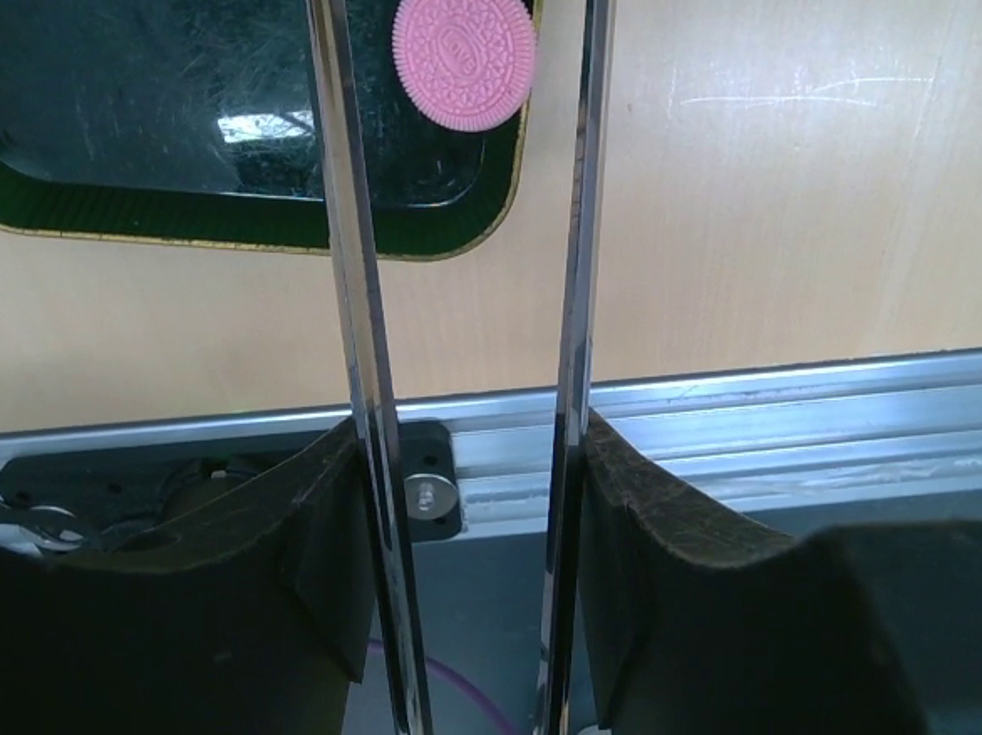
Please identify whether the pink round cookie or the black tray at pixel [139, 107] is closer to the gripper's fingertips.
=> The pink round cookie
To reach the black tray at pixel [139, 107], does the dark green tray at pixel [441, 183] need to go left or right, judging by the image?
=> Left
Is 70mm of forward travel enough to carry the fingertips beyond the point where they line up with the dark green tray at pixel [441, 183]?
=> No
